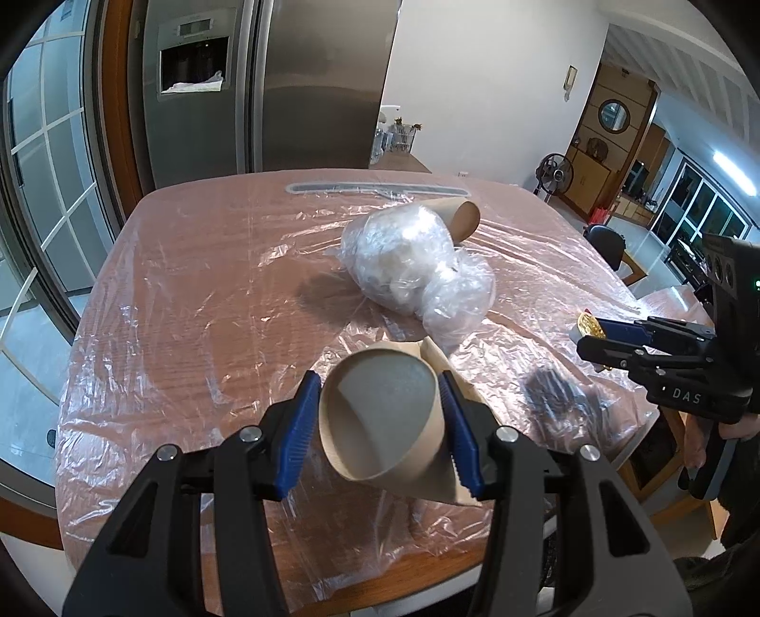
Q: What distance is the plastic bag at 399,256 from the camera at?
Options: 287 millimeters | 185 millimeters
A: 185 millimeters
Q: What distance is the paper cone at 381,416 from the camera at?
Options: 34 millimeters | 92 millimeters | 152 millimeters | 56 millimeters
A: 92 millimeters
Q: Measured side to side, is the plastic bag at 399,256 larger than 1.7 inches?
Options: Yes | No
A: Yes
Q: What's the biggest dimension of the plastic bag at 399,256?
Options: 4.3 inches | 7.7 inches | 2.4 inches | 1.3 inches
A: 4.3 inches
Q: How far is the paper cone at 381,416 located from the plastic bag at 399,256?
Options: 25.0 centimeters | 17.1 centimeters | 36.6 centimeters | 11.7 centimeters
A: 11.7 centimeters
